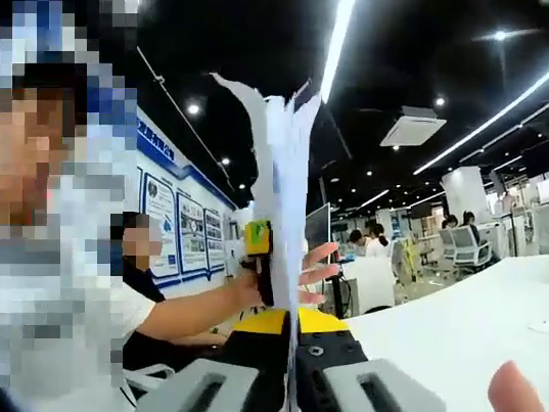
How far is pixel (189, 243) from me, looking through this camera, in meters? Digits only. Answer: 2.797
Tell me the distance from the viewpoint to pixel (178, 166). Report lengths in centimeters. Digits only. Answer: 276.1
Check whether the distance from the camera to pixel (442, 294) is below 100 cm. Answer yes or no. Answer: yes
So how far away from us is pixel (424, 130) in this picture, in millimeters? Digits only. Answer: 2612
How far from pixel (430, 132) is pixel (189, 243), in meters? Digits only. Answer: 4.090
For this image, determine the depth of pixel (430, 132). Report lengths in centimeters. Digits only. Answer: 265.9
